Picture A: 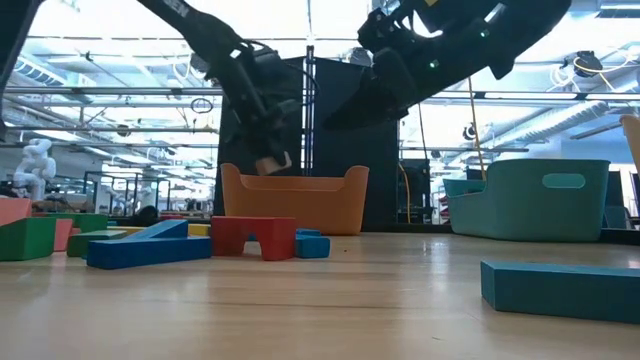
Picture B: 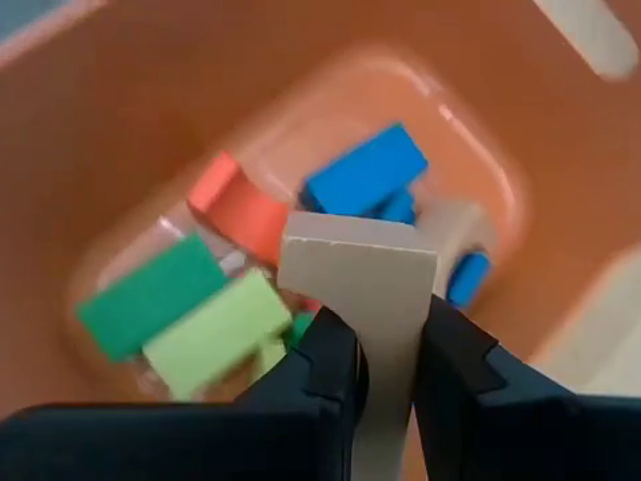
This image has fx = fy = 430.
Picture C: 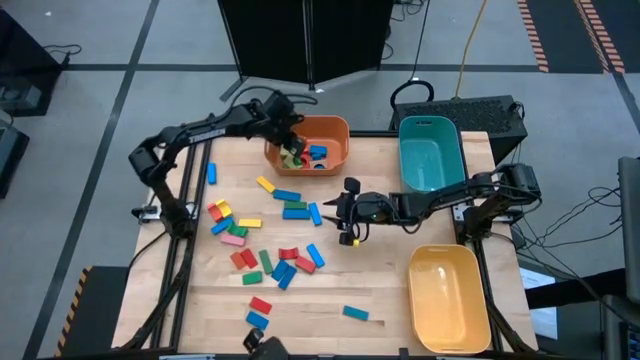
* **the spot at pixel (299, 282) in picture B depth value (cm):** 9
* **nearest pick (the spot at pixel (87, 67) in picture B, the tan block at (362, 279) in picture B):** tan block at (362, 279) in picture B
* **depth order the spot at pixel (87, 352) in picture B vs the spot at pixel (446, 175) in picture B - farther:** spot at pixel (446, 175) in picture B
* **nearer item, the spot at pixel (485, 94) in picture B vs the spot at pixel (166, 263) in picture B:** spot at pixel (166, 263) in picture B
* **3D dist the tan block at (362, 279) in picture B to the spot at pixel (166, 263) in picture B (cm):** 14
